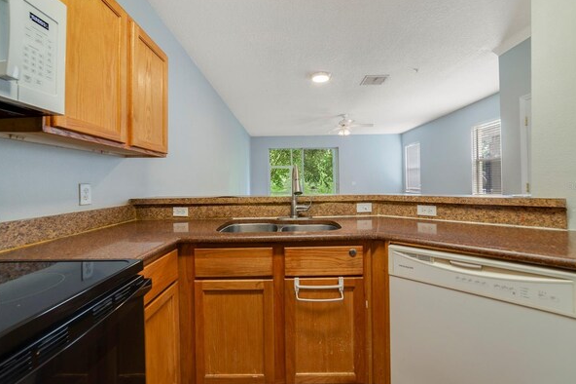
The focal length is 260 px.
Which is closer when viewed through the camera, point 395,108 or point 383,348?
point 383,348

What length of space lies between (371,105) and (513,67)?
2.19m

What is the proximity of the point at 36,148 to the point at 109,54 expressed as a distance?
0.52 metres

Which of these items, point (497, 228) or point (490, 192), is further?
point (490, 192)

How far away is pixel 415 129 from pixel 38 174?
7213mm

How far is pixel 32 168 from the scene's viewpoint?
1.10 m

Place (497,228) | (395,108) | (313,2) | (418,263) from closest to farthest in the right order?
(418,263) < (497,228) < (313,2) < (395,108)

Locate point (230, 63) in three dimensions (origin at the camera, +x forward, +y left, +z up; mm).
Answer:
(2799, 639, 1419)

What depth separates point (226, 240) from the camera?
126 centimetres

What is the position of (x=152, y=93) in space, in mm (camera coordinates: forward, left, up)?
(1435, 764, 558)

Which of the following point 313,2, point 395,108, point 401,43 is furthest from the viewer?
point 395,108

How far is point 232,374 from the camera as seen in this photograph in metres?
1.31

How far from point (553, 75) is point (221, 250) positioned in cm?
193

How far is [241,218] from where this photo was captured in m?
1.88

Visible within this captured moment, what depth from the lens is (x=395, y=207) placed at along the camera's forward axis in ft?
6.00

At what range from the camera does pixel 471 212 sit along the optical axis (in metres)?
1.55

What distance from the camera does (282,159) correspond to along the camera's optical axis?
7731 millimetres

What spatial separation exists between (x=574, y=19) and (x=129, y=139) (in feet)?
7.48

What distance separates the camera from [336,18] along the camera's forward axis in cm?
204

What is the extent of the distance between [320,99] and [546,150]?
3220mm

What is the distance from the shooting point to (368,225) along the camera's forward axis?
5.00 ft

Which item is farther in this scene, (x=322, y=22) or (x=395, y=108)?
(x=395, y=108)

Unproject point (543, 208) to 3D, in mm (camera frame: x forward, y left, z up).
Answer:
(1338, -1355, -84)
